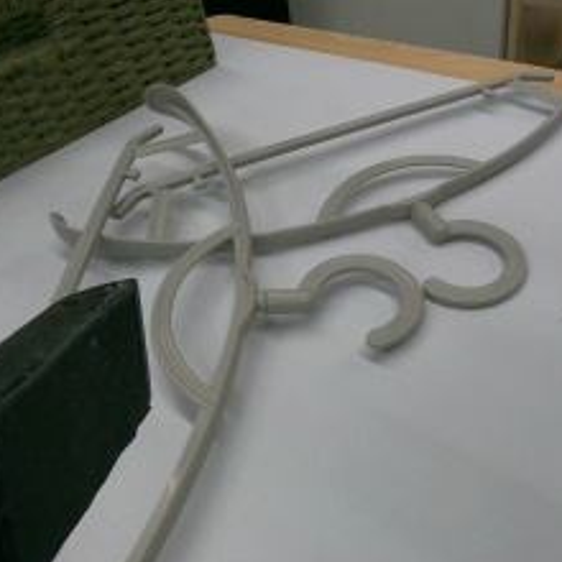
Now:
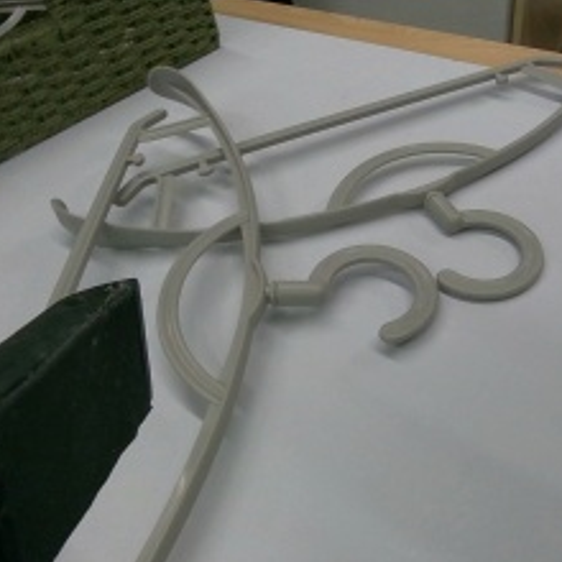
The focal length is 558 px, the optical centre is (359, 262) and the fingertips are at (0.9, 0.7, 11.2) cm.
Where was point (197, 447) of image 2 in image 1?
[187, 450]
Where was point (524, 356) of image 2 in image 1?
[508, 361]
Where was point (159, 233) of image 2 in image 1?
[154, 245]
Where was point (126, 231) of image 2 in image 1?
[122, 243]
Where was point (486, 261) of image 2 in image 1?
[471, 270]
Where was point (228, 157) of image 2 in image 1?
[222, 171]
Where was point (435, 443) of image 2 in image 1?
[420, 445]
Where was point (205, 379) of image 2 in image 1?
[196, 384]
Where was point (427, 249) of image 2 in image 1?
[414, 258]
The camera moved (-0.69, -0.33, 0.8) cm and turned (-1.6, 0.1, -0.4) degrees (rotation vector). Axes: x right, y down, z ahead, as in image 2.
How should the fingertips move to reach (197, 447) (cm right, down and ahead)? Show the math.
Same point in image 1: (187, 450)
Lens distortion: small
With the camera's turn undone = (187, 450) rotated by (1.6, -0.1, 0.4) degrees = (186, 432)
Disparity in y = 432 - 447 = -15 px
Pixels from centre = 432 - 262 = 170 px
Depth = (focal length * move down - pixels from centre * move ahead) / disparity = (558 * (-0.33) - 170 * 0.8) / (-15) = (-184.14 - 136) / (-15) = -320.14 / (-15) = 21.3 cm
Right of the camera = (x - centre x) * depth / focal length = (197 - 359) * 21.3 / 558 = -6.2 cm
Down from the camera = (y - centre y) * depth / focal length = (447 - 262) * 21.3 / 558 = 7.1 cm
From the fingertips = (right, down, depth) - fingertips = (-6.2, 7.1, 21.3) - (0.9, 0.7, 11.2) = (-7.1, 6.4, 10.1) cm
Between the fingers? no
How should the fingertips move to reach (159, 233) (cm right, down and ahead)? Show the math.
Same point in image 1: (154, 245)
Lens distortion: small
With the camera's turn undone = (154, 245) rotated by (1.6, -0.1, 0.4) degrees = (153, 228)
Disparity in x = 153 - 159 = -6 px, too small to triangulate
Depth ≈ 32.0 cm
Right of the camera = (x - centre x) * depth / focal length = (159 - 359) * 32.0 / 558 = -11.5 cm
Down from the camera = (y - centre y) * depth / focal length = (233 - 262) * 32.0 / 558 = -1.7 cm
From the fingertips = (right, down, depth) - fingertips = (-11.5, -1.7, 32.0) - (0.9, 0.7, 11.2) = (-12.4, -2.4, 20.8) cm
Between the fingers? no
